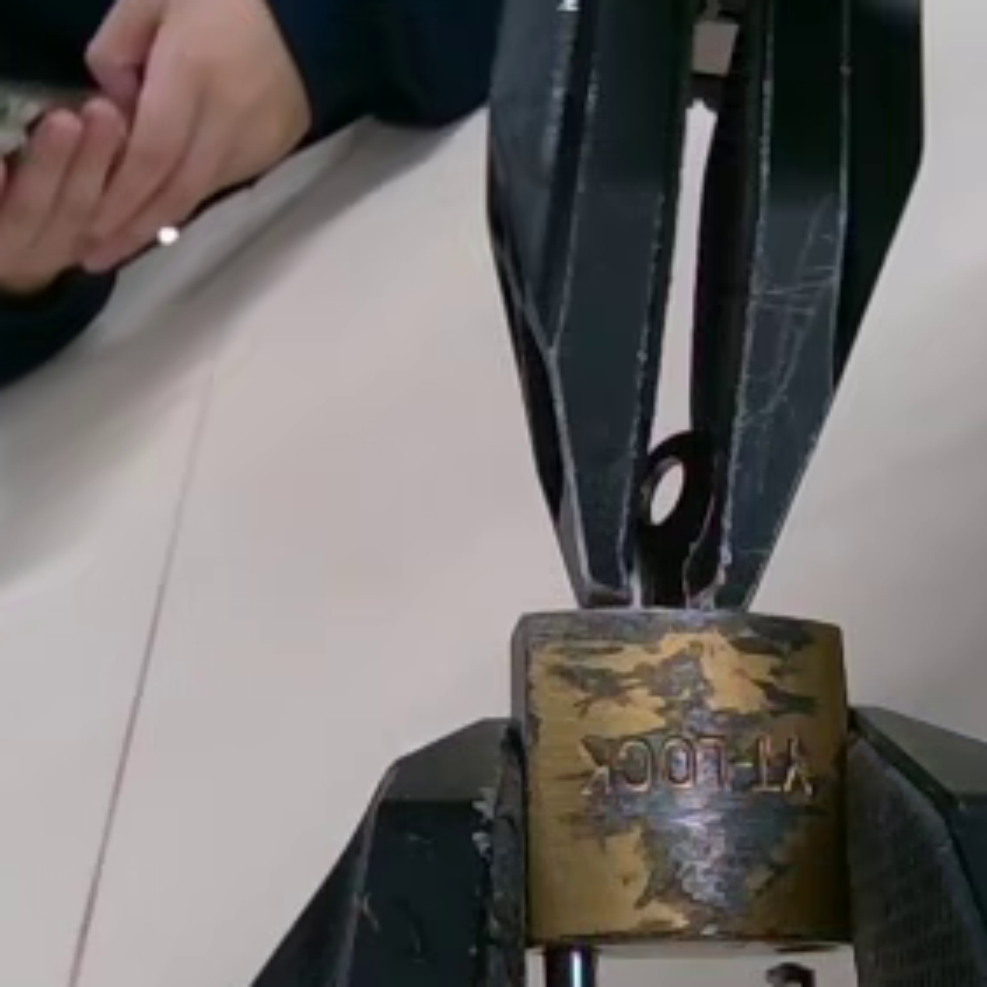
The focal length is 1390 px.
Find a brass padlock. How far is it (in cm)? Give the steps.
Location: (684, 729)
Edges: (679, 609), (684, 941)
Span in pixels = √((684 - 679)² + (941 - 609)²) = 332 px
Real span ≈ 2.4 cm
Depth = focal length · real span / span in pixels = 1390 · 2.4 / 332 = 10.0 cm
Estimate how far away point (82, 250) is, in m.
0.624
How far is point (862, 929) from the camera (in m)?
0.094
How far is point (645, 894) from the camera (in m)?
0.096
